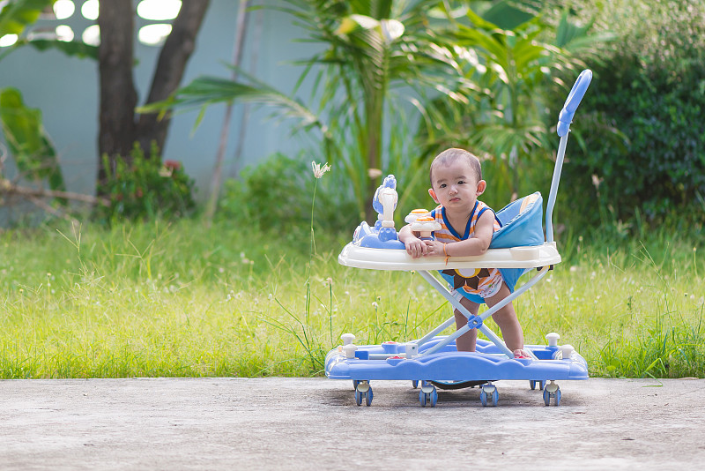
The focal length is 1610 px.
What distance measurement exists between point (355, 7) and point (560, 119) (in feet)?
23.6

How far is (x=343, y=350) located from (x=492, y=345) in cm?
69

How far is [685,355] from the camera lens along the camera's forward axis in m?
7.01

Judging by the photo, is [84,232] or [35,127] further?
[35,127]

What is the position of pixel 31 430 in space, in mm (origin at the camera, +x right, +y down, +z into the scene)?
(-1049, 638, 5258)

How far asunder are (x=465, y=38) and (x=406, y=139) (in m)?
3.75

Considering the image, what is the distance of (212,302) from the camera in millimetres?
8609

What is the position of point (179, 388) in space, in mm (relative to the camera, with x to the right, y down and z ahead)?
(-713, 630, 6629)

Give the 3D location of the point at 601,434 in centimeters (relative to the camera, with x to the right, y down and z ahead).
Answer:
(79, 63, 512)

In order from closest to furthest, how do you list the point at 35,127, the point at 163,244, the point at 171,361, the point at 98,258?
the point at 171,361, the point at 98,258, the point at 163,244, the point at 35,127

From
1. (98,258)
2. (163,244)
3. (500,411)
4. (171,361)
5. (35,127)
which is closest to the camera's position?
(500,411)

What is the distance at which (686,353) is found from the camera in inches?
277

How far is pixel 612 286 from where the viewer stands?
9.19 m

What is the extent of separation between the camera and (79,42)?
17.2m

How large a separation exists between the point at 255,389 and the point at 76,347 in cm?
128

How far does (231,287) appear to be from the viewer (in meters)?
9.67

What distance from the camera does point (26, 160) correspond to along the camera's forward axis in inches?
651

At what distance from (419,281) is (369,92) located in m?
3.60

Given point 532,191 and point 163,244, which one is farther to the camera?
point 532,191

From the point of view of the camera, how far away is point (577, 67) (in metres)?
13.2

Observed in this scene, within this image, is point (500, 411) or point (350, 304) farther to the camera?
point (350, 304)

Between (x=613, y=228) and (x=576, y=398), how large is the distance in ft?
22.3

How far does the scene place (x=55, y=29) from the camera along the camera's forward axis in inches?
747
